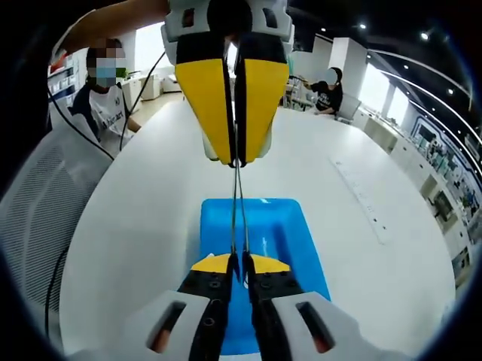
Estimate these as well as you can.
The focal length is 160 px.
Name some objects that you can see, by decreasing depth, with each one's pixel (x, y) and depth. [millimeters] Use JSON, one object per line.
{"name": "white cabinet", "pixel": [152, 89], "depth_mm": 2970}
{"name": "white cabinet", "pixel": [132, 87], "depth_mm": 2243}
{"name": "white cabinet", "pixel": [360, 119], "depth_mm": 2161}
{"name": "gray mesh chair", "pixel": [349, 104], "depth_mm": 1657}
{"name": "blue plastic tray", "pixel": [278, 229], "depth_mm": 219}

